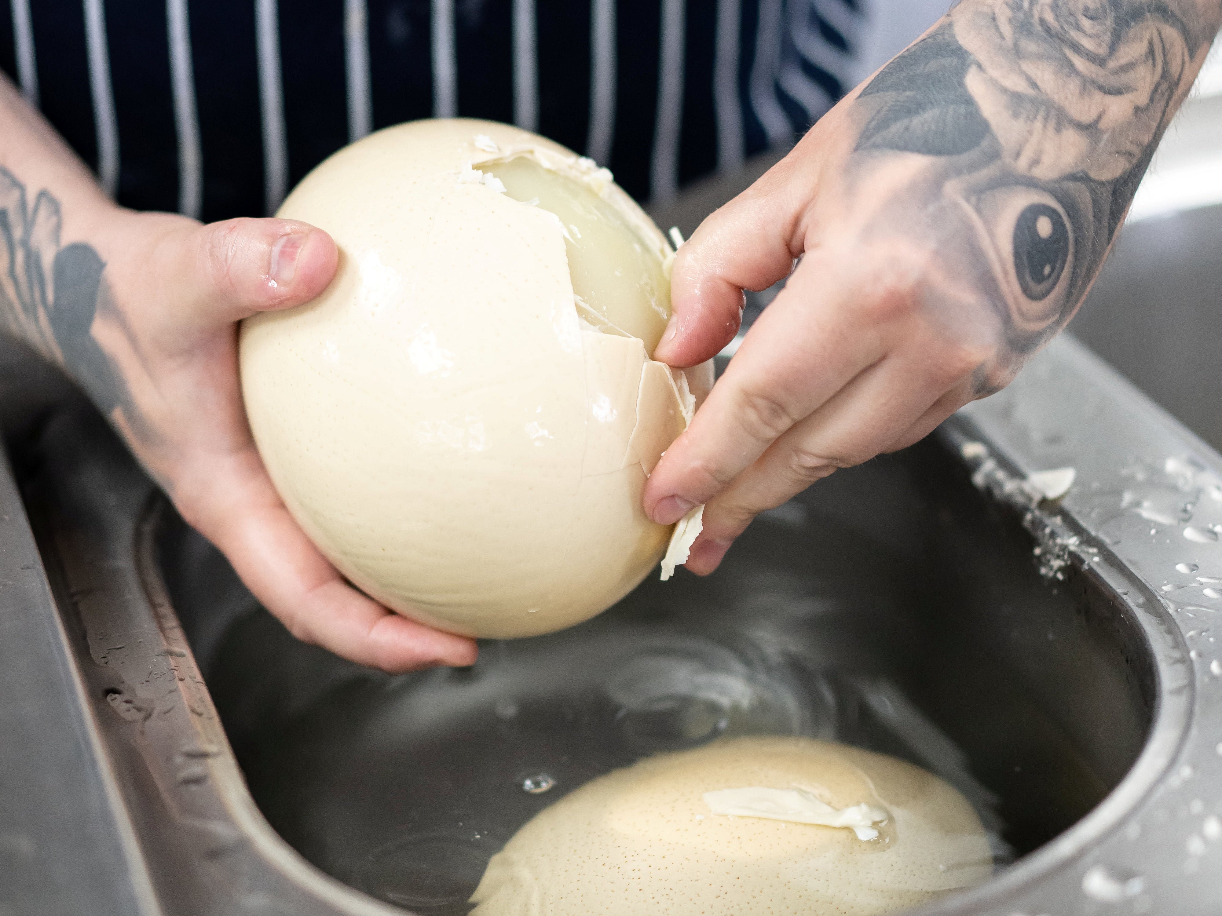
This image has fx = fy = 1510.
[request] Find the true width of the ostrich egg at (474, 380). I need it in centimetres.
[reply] Approximately 13.0 centimetres.
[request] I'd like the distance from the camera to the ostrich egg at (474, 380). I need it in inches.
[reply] Approximately 14.3 inches.
